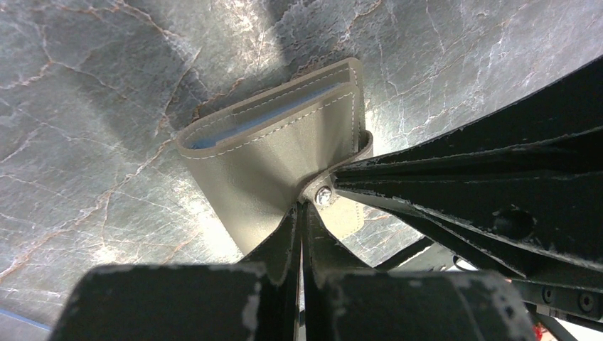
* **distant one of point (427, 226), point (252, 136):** point (427, 226)
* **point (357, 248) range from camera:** 25 cm
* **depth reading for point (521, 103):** 8 cm
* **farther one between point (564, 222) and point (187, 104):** point (187, 104)
